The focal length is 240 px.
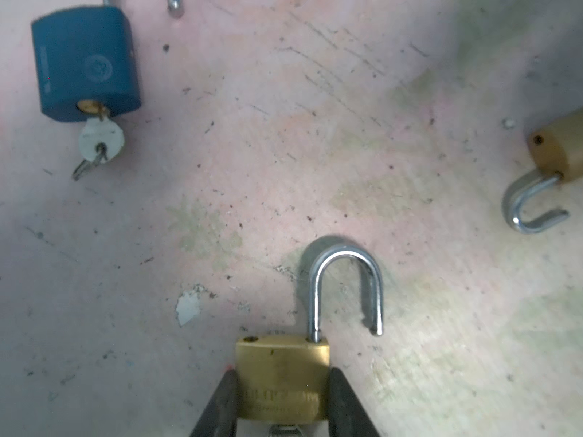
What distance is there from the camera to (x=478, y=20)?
0.107 m

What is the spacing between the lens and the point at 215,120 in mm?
107

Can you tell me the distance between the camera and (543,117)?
103 mm

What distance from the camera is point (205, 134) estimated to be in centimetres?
10.7

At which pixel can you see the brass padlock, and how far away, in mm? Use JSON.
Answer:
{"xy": [282, 359], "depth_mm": 85}

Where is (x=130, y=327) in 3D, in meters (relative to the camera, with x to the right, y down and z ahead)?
(-0.069, 0.044, 0.099)

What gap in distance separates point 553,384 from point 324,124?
128 mm

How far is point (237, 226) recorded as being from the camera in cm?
10.2

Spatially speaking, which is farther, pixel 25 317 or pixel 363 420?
pixel 25 317

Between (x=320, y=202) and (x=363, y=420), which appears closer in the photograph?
(x=363, y=420)

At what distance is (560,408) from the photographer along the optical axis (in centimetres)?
9.1

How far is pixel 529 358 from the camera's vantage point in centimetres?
9.3

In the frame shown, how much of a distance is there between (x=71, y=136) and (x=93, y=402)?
110mm

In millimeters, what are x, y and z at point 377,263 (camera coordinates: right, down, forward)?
(34, 17, 98)

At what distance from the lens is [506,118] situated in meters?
0.103

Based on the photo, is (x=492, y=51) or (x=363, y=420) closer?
(x=363, y=420)

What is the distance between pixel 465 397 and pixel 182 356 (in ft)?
0.373

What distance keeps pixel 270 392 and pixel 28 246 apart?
0.401 ft
